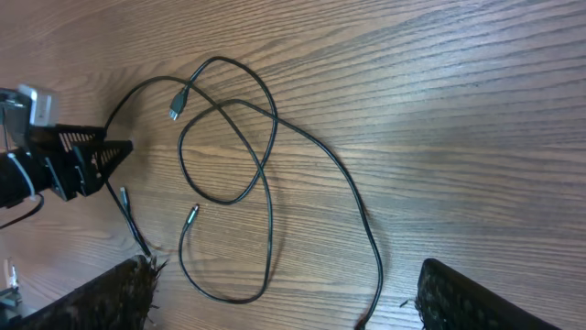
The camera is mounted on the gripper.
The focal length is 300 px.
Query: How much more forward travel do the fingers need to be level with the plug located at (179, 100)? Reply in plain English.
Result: For the fingertips to be even with the plug located at (179, 100), the arm must advance 12.9 inches.
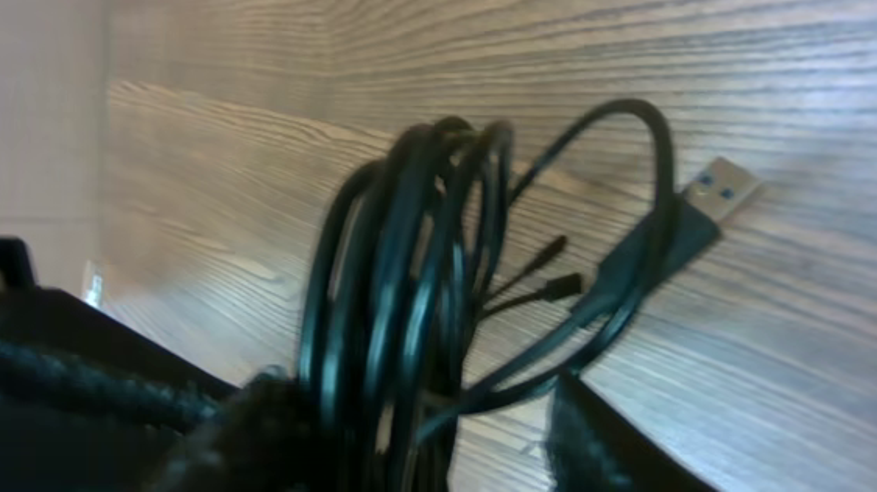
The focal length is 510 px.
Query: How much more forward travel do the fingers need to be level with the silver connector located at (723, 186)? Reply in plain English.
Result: For the fingertips to be even with the silver connector located at (723, 186), the arm must advance 7.2 inches.
